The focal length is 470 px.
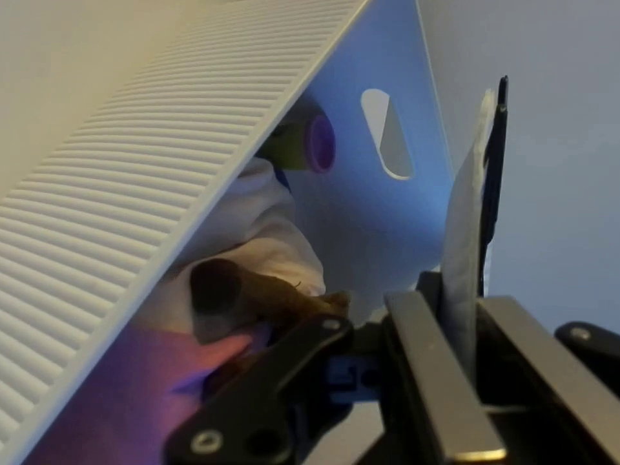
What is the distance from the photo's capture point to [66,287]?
197 millimetres

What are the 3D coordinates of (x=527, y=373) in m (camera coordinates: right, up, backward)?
(0.046, -0.030, -0.097)

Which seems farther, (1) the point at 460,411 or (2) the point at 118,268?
(2) the point at 118,268

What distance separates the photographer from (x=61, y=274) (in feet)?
0.673

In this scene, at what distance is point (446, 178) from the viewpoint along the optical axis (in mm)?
464

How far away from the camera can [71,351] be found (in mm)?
169

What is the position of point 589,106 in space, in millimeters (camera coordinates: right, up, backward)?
(363, 165, -588)

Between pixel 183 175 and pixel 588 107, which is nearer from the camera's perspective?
pixel 183 175

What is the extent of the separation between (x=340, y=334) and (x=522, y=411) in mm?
44

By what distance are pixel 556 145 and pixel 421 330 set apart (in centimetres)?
61.6

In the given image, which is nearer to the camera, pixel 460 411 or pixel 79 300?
pixel 460 411

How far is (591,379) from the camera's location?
0.089 metres

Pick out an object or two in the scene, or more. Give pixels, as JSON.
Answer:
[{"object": "dark slender utensil", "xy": [493, 175]}]

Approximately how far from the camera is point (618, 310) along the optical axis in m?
0.637

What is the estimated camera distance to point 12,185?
28.8cm

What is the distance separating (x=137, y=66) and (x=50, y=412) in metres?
0.252

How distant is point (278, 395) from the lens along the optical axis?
0.095m

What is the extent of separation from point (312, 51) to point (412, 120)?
0.189 m
